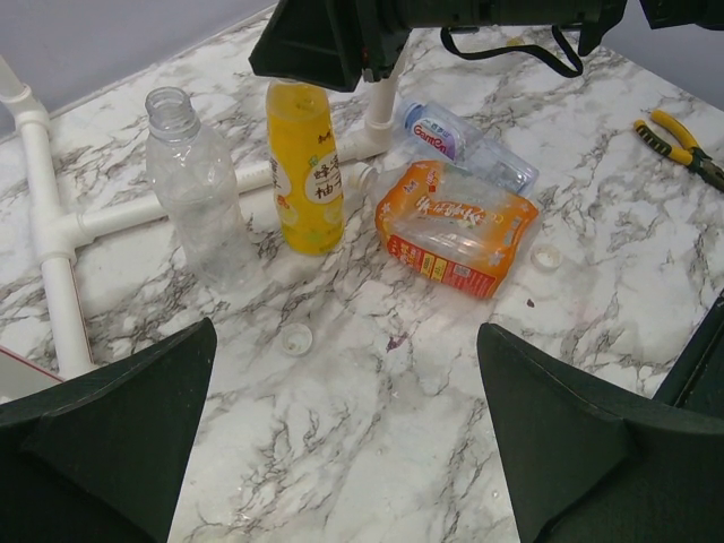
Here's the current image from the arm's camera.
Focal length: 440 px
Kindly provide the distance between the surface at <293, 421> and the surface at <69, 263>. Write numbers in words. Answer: twenty-seven centimetres
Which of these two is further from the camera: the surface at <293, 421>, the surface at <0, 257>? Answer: the surface at <0, 257>
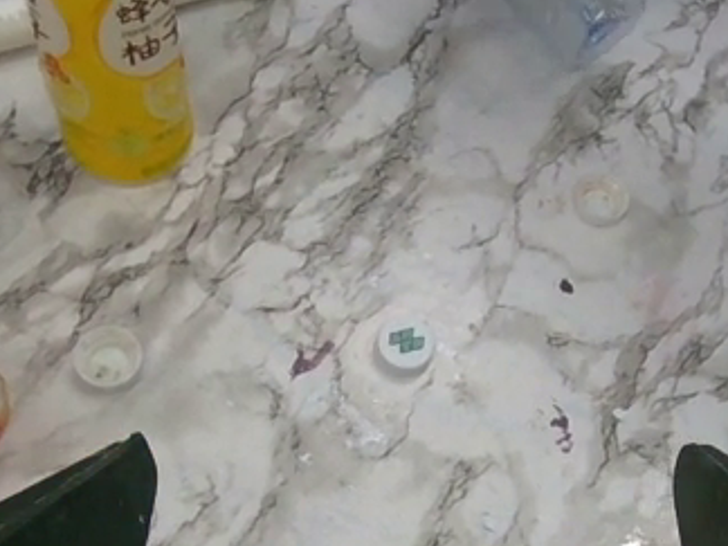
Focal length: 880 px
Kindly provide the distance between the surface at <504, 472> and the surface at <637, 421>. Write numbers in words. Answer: eight centimetres
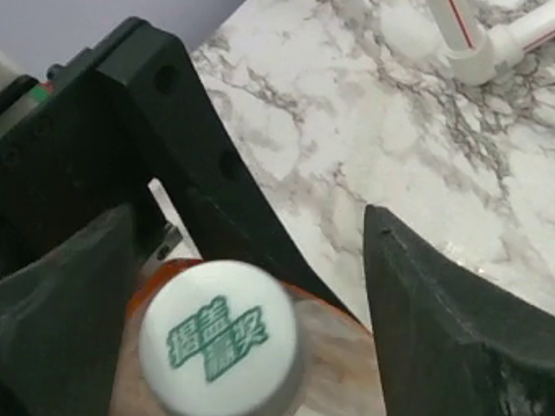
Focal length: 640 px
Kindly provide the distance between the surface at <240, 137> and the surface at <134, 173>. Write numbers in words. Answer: forty-two centimetres
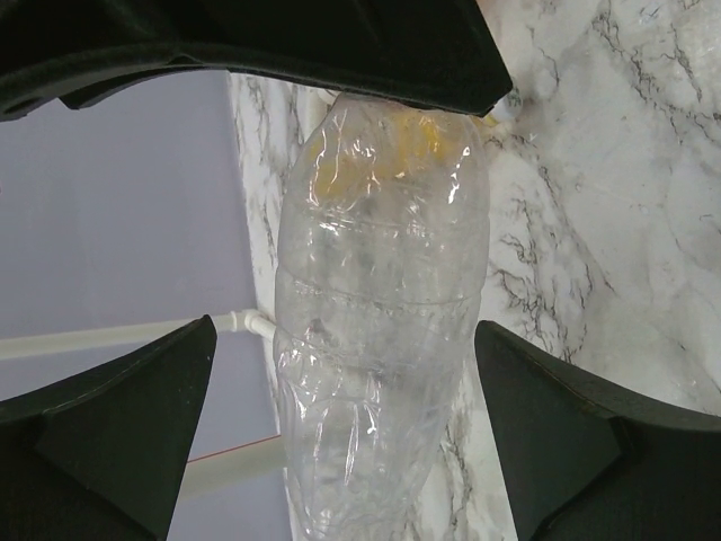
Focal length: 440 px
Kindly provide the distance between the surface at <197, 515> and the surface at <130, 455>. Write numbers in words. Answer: sixty-five centimetres
